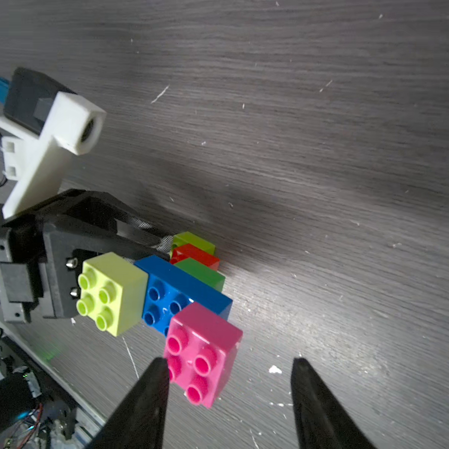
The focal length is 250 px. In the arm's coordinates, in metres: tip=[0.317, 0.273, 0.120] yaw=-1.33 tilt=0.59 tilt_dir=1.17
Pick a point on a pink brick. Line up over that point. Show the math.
Pink brick: at (202, 339)
Spot straight below the gripper: (304, 284)
Gap right in the picture ≈ -0.024 m
Gap up in the picture ≈ 0.000 m
Picture right, in the arm's axes = (cos(yaw), sin(yaw)) = (cos(-1.33), sin(-1.33)) = (0.238, -0.971)
Picture up, in the arm's axes = (-sin(yaw), cos(yaw)) = (0.971, 0.238)
Move = gap right · picture right + gap up · picture up = -0.024 · (0.238, -0.971) + 0.000 · (0.971, 0.238) = (-0.006, 0.023) m
Goal = tip + move = (0.317, 0.273) + (-0.006, 0.023) = (0.311, 0.296) m
Distance to move = √((-0.006)² + 0.023²) = 0.024 m
Lined up to begin with (within 0.02 m)? 0.024 ≥ 0.02, so no
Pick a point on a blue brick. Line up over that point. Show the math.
Blue brick: at (174, 289)
Spot straight below the gripper: (304, 284)
Gap right in the picture ≈ -0.054 m
Gap up in the picture ≈ 0.011 m
Picture right, in the arm's axes = (cos(yaw), sin(yaw)) = (cos(-1.33), sin(-1.33)) = (0.238, -0.971)
Picture up, in the arm's axes = (-sin(yaw), cos(yaw)) = (0.971, 0.238)
Move = gap right · picture right + gap up · picture up = -0.054 · (0.238, -0.971) + 0.011 · (0.971, 0.238) = (-0.002, 0.055) m
Goal = tip + move = (0.317, 0.273) + (-0.002, 0.055) = (0.315, 0.328) m
Distance to move = √((-0.002)² + 0.055²) = 0.055 m
Lined up to begin with (within 0.02 m)? 0.055 ≥ 0.02, so no
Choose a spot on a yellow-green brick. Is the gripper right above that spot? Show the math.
Yellow-green brick: at (112, 283)
Spot straight below the gripper: (304, 284)
Gap right in the picture ≈ -0.078 m
Gap up in the picture ≈ 0.017 m
Picture right, in the arm's axes = (cos(yaw), sin(yaw)) = (cos(-1.33), sin(-1.33)) = (0.238, -0.971)
Picture up, in the arm's axes = (-sin(yaw), cos(yaw)) = (0.971, 0.238)
Move = gap right · picture right + gap up · picture up = -0.078 · (0.238, -0.971) + 0.017 · (0.971, 0.238) = (-0.002, 0.080) m
Goal = tip + move = (0.317, 0.273) + (-0.002, 0.080) = (0.315, 0.353) m
Distance to move = √((-0.002)² + 0.080²) = 0.080 m
Lined up (within 0.02 m)? 0.080 ≥ 0.02, so no
